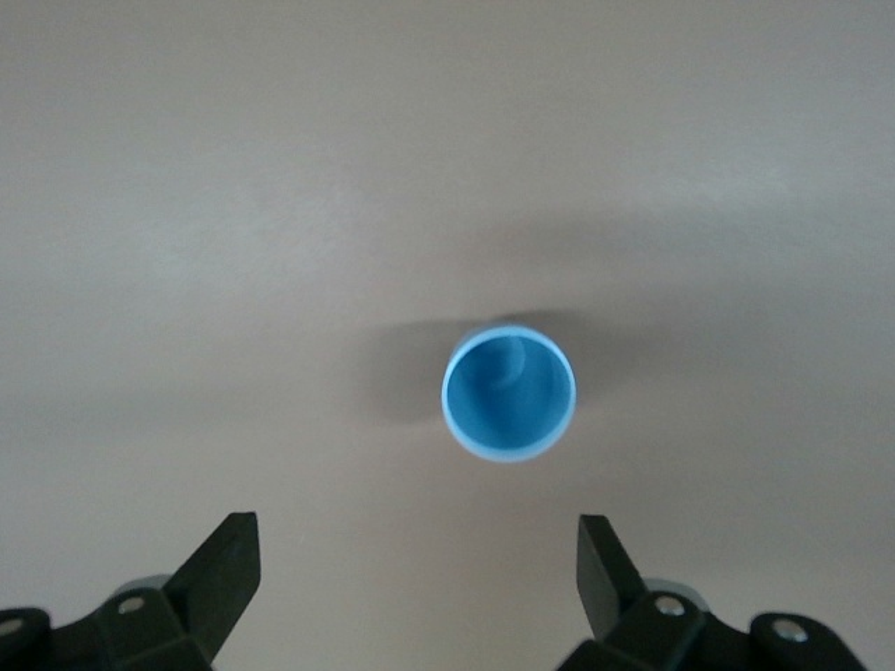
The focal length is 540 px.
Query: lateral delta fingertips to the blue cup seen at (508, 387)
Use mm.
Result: Maybe 52 millimeters right.
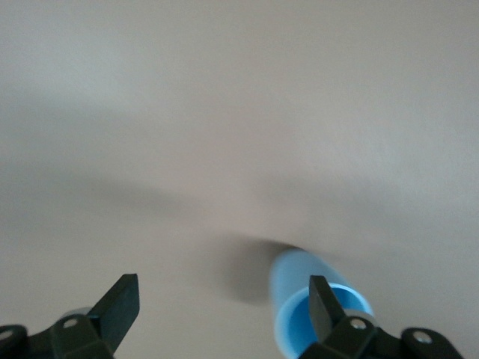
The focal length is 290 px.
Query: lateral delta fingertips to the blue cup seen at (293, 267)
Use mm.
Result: Maybe 61 millimeters right.
